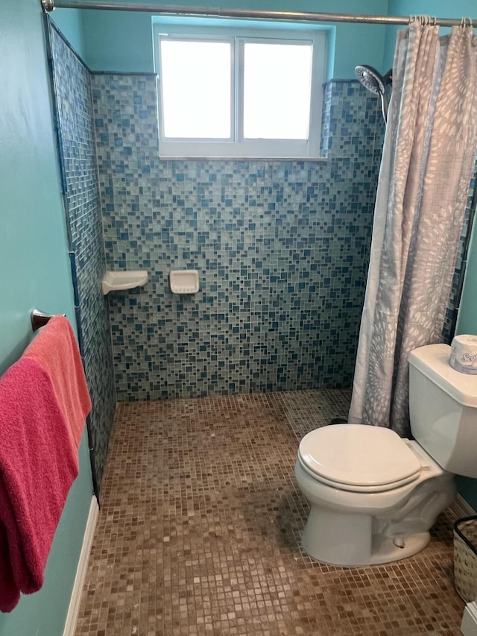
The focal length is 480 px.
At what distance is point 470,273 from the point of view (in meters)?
1.95

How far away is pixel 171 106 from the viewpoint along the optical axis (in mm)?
2650

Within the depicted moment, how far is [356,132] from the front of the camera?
2.65 metres

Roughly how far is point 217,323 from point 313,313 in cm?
59

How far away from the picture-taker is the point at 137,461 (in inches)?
94.3

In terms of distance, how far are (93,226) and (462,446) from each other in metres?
1.81

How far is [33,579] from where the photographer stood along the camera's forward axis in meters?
0.83

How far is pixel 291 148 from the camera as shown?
2.77m

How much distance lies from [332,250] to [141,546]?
1.85 meters

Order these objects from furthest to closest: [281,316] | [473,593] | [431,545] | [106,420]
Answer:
1. [281,316]
2. [106,420]
3. [431,545]
4. [473,593]

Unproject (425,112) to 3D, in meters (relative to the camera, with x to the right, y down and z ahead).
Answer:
(0.69, -0.77, 1.80)

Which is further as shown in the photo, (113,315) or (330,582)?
(113,315)

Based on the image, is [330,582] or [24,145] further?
[330,582]

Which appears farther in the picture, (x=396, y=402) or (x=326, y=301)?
(x=326, y=301)

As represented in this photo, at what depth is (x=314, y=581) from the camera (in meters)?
1.74

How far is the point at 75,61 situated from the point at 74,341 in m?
1.33

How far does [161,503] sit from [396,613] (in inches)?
39.9

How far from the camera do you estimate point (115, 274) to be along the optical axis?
2.67 meters

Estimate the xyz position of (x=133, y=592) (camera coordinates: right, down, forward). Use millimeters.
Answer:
(-368, 958, 1690)

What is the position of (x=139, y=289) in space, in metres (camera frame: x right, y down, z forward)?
(-0.56, -0.16, 2.73)

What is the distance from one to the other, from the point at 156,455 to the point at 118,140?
1618 mm

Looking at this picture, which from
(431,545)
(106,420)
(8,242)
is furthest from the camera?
(106,420)

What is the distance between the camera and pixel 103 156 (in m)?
2.49
